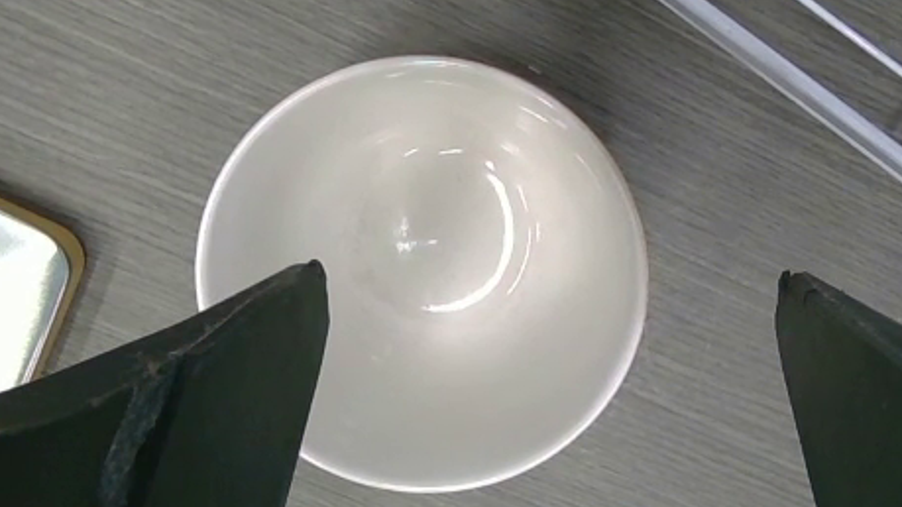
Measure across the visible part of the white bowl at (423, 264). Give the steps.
Physical size ~ 11.5 cm
Opposite edges: (304, 87), (557, 452)
Size in pixels = sqrt((557 - 304)**2 + (452 - 87)**2) = 444 px
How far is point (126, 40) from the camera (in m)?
0.245
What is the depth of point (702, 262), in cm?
26.7
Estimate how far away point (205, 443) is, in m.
0.099
